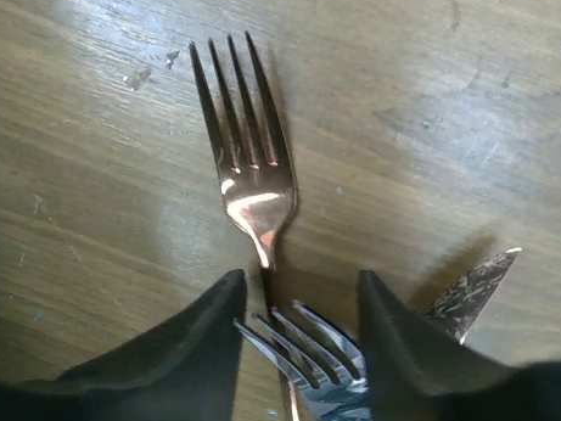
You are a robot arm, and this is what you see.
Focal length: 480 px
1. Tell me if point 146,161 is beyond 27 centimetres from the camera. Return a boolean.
False
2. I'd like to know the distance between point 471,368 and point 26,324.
About 16.2 centimetres
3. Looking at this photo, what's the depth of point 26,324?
About 17.8 centimetres
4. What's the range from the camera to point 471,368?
About 7.0 centimetres
